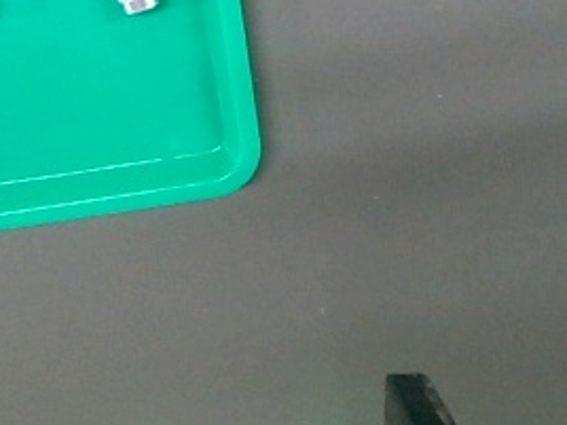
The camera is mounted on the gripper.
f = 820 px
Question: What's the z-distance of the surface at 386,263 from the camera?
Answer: about 25.8 inches

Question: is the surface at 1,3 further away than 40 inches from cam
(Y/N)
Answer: N

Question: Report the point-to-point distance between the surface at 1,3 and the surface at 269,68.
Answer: about 7.6 inches

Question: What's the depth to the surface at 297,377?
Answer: about 27.2 inches

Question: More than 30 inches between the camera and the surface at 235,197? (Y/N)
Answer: N

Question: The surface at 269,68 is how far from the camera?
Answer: about 22.8 inches

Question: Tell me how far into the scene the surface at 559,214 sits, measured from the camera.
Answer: about 25.7 inches

